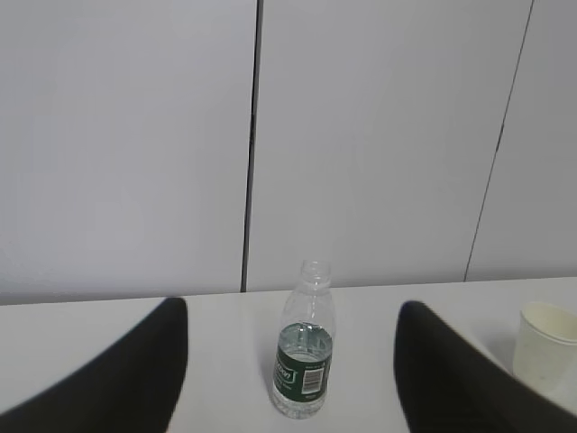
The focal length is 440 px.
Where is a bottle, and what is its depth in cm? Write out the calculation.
Location: (307, 320)
Edges: (279, 335), (333, 343)
Size in pixels = √((333 - 279)² + (343 - 335)²) = 55 px
Real size ≈ 5.5 cm
Depth = focal length · real size / size in pixels = 440 · 5.5 / 55 = 44.0 cm
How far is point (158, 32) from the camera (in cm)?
53.1
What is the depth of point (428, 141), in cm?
67.2
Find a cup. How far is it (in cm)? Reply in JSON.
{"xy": [545, 347], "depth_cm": 51.4}
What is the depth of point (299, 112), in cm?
60.4
